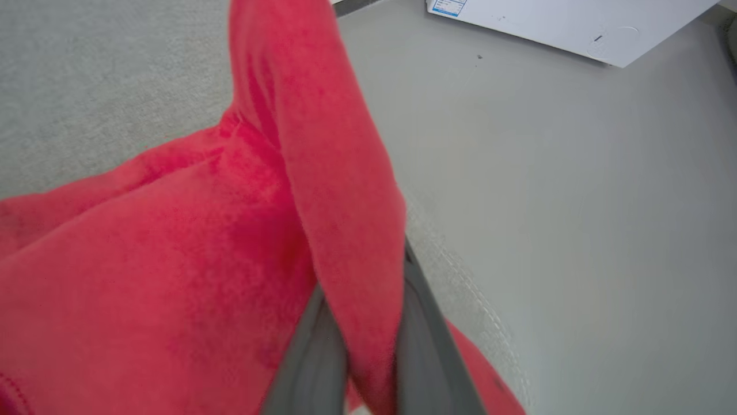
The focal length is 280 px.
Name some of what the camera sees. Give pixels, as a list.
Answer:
- garment (173,259)

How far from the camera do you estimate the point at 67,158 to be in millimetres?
128

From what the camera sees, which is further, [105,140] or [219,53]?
[219,53]

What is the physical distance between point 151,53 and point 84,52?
0.034 m

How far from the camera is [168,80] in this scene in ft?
0.516

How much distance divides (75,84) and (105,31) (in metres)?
0.042

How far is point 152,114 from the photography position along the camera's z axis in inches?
5.78

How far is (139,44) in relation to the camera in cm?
16.1

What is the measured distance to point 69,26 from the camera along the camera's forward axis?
154 millimetres

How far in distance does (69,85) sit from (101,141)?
42 mm

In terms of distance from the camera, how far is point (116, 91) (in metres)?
0.146

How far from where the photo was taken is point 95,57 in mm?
150

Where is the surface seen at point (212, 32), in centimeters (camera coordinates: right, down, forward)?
(-10.2, -11.3, 18.2)

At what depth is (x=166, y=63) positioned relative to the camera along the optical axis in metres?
0.162

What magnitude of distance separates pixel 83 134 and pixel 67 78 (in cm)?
3.9

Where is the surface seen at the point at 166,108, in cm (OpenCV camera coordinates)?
(-11.0, -5.2, 15.1)
